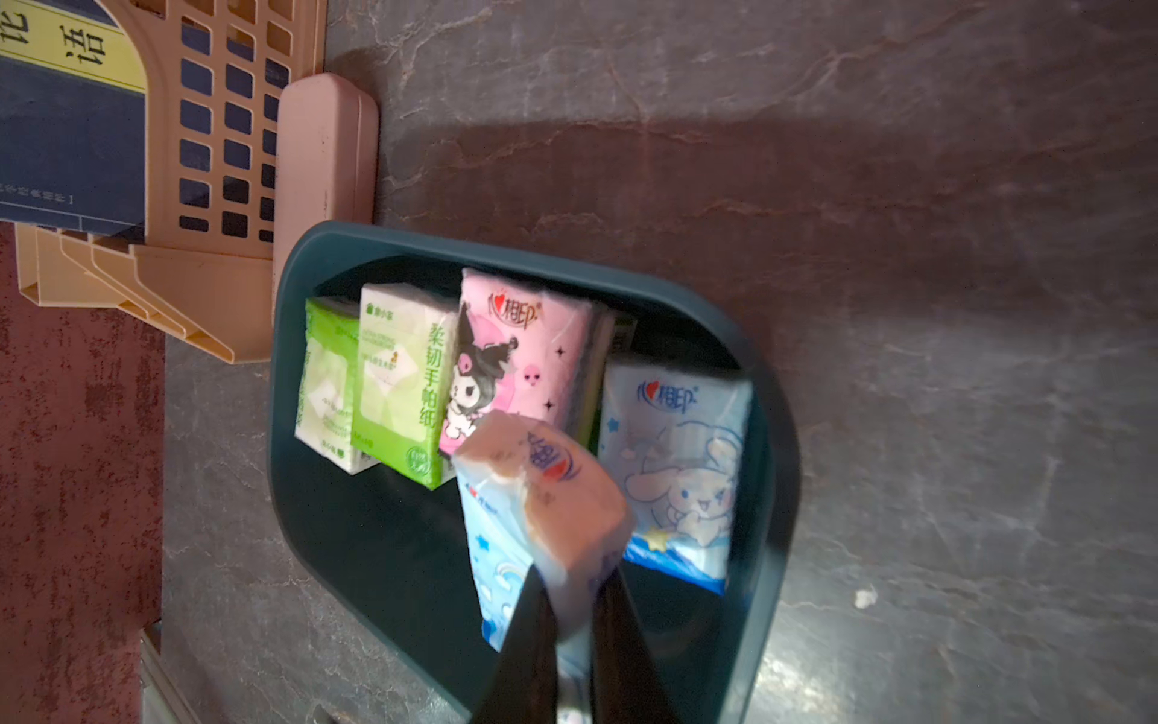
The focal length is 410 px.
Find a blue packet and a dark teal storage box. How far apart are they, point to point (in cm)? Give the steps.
Blue packet: pixel (673, 423), depth ≈ 14.3 cm
Dark teal storage box: pixel (376, 536), depth ≈ 22.4 cm
Gap across the image ≈ 16.1 cm
Depth gap = 22.4 - 14.3 = 8.1 cm
Straight-line distance = √(gap across the image² + depth gap²) = √(16.1² + 8.1²) = 18.0 cm
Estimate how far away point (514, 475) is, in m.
0.093
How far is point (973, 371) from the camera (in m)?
0.129
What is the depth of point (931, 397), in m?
0.134
